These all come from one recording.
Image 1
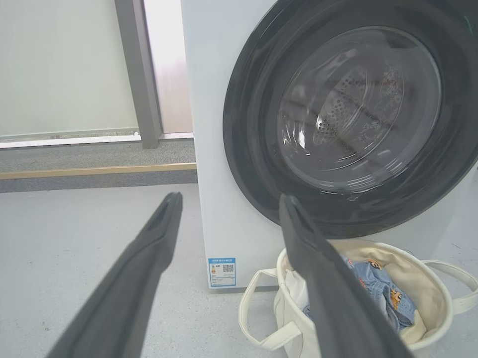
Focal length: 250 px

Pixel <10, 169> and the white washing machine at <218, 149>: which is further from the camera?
pixel <10, 169>
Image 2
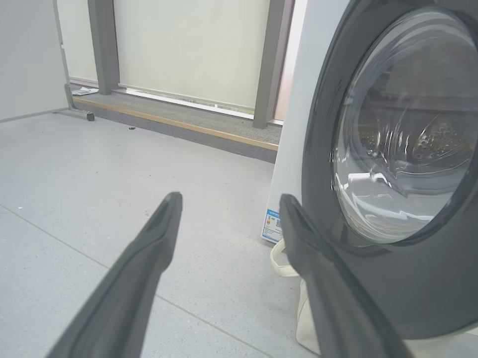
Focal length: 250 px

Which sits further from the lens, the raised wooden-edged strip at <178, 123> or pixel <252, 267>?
the raised wooden-edged strip at <178, 123>
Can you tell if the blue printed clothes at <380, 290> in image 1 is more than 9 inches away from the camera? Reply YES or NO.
YES
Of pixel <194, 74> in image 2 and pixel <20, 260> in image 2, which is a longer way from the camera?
pixel <194, 74> in image 2
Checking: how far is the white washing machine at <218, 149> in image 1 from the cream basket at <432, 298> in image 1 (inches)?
around 19.9 inches
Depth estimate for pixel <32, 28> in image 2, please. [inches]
around 51.3 inches
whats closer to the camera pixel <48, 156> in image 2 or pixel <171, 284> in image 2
pixel <171, 284> in image 2
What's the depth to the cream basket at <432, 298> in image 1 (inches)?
around 18.4 inches
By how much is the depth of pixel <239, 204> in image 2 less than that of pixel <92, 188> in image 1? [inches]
10.6 inches
